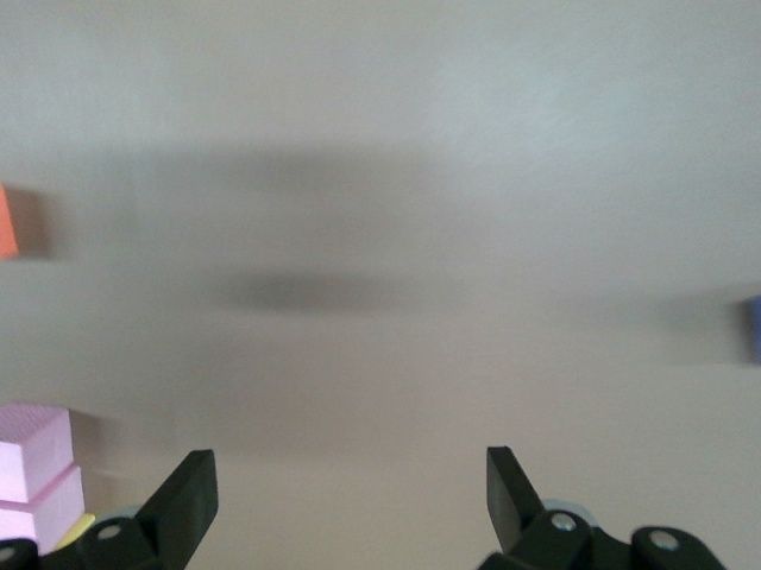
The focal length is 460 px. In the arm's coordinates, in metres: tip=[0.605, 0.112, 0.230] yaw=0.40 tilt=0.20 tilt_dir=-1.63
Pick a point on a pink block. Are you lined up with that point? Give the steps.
Pink block: pixel (36, 432)
Spot straight below the gripper: (392, 276)
Offset right in the picture ≈ -0.325 m
Offset up in the picture ≈ -0.140 m
Picture right, in the arm's axes = (cos(yaw), sin(yaw)) = (cos(0.40), sin(0.40)) = (0.921, 0.389)
Picture up, in the arm's axes = (-sin(yaw), cos(yaw)) = (-0.389, 0.921)
Move = offset right × picture right + offset up × picture up = -0.325 × (0.921, 0.389) + (-0.140) × (-0.389, 0.921) = (-0.245, -0.255) m
Goal = tip + move = (0.605, 0.112) + (-0.245, -0.255) = (0.360, -0.143) m
Distance to move = √((-0.245)² + (-0.255)²) = 0.354 m
Lined up (within 0.02 m)? 0.354 ≥ 0.02, so no
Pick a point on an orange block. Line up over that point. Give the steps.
Orange block: pixel (8, 248)
Spot straight below the gripper: (392, 276)
Offset right in the picture ≈ -0.329 m
Offset up in the picture ≈ 0.026 m
Picture right, in the arm's axes = (cos(yaw), sin(yaw)) = (cos(0.40), sin(0.40)) = (0.921, 0.389)
Picture up, in the arm's axes = (-sin(yaw), cos(yaw)) = (-0.389, 0.921)
Move = offset right × picture right + offset up × picture up = -0.329 × (0.921, 0.389) + 0.026 × (-0.389, 0.921) = (-0.313, -0.104) m
Goal = tip + move = (0.605, 0.112) + (-0.313, -0.104) = (0.292, 0.008) m
Distance to move = √((-0.313)² + (-0.104)²) = 0.330 m
Lined up before the move (within 0.02 m)? 0.330 ≥ 0.02, so no
